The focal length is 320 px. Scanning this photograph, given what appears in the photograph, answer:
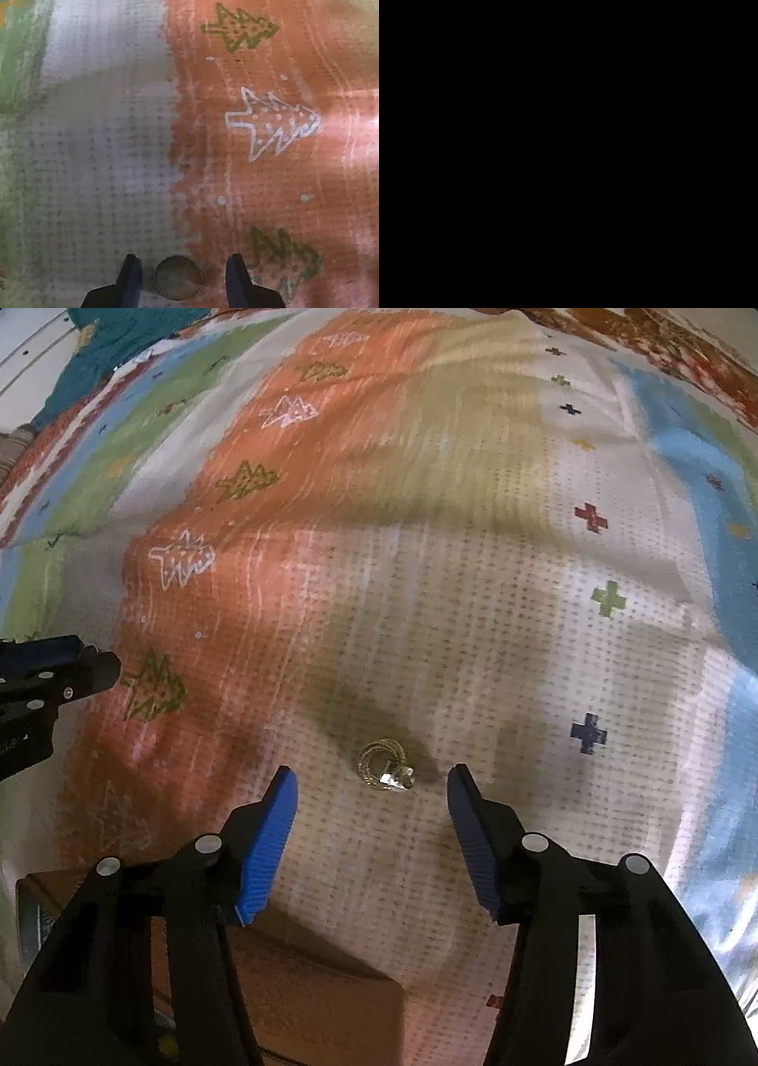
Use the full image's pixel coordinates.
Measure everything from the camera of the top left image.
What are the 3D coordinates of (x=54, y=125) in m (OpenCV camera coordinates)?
(-0.055, -0.013, 0.120)

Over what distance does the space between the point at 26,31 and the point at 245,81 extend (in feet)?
0.401

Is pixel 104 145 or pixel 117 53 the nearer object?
pixel 104 145

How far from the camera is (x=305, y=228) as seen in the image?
13.1 cm

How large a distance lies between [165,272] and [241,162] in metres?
0.056

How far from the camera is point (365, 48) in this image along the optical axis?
15.7 centimetres

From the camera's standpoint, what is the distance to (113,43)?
0.496 feet

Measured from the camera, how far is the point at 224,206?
129mm

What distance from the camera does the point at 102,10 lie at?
0.158 metres

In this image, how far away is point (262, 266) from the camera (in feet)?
0.407

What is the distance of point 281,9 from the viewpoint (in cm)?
16.7

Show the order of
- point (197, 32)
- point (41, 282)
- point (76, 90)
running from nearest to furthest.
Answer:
point (41, 282), point (76, 90), point (197, 32)

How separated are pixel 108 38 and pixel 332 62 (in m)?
0.119

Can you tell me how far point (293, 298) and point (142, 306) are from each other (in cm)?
6.5

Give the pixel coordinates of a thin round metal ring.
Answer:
(175,277)

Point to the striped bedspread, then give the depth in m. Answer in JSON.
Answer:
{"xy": [125, 81], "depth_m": 0.139}

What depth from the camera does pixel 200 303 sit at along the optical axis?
0.379 feet

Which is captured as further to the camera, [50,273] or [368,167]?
[368,167]

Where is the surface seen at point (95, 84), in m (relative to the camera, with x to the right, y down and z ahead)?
(-0.043, -0.033, 0.138)
